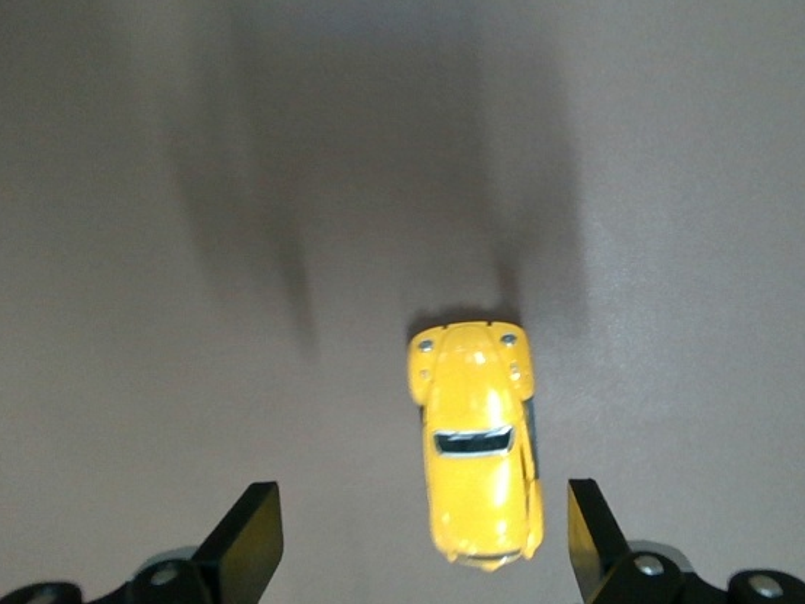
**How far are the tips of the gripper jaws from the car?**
around 28 mm

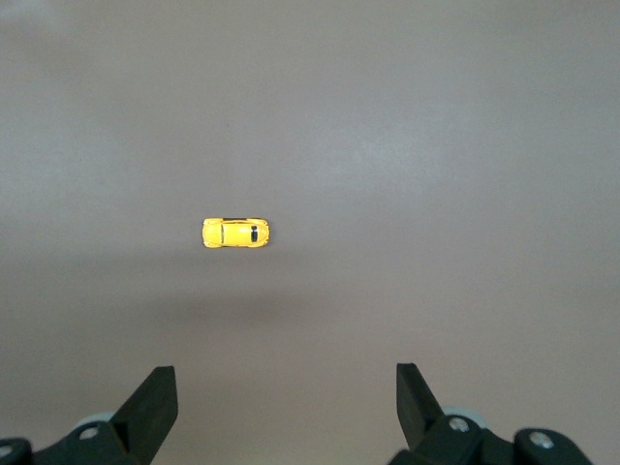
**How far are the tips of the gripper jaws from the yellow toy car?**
around 430 mm

